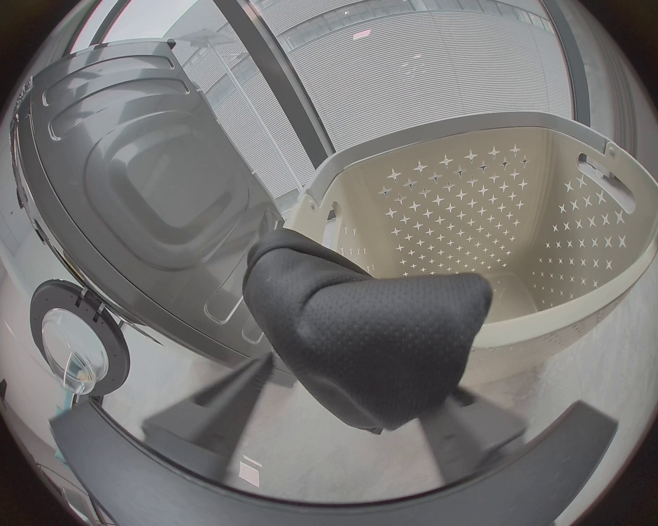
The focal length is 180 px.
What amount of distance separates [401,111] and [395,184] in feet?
1.918

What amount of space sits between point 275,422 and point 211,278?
0.368 m

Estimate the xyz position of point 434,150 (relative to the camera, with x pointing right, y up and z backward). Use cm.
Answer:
(14.2, 15.3, -19.5)

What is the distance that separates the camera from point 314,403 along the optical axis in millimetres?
328

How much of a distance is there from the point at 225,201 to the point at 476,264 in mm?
529

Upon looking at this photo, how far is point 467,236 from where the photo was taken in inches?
10.92

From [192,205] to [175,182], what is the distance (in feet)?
0.150

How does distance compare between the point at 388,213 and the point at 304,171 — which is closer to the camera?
the point at 388,213

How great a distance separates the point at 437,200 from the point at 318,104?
634mm

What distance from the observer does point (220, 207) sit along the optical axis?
0.930 feet

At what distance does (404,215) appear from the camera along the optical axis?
0.893ft

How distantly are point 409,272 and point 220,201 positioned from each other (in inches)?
15.89

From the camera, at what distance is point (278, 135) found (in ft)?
2.041

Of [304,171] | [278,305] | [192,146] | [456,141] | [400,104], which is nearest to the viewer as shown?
[278,305]

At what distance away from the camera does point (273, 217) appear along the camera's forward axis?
0.427m

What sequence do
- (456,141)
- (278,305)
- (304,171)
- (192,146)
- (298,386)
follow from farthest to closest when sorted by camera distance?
(304,171)
(298,386)
(192,146)
(456,141)
(278,305)

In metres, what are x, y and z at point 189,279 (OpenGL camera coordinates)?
(-0.198, -0.024, -0.211)

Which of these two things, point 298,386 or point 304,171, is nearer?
point 298,386

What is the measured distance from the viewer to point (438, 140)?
0.185 meters

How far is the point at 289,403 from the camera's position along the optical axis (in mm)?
347

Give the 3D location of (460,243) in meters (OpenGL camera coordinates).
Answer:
(0.250, 0.036, -0.293)

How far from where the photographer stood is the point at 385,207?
266 mm
